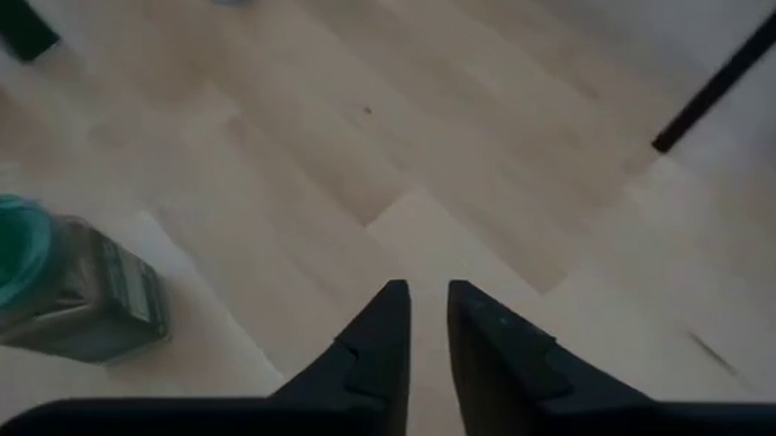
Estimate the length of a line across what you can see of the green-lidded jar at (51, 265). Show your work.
Real span ≈ 5.3 cm
Edges: (20, 347), (71, 216)
Apparent span = √((71 - 20)² + (347 - 216)²) = 141 px
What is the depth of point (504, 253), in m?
0.28
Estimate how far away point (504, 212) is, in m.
0.29
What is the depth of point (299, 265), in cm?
27.2
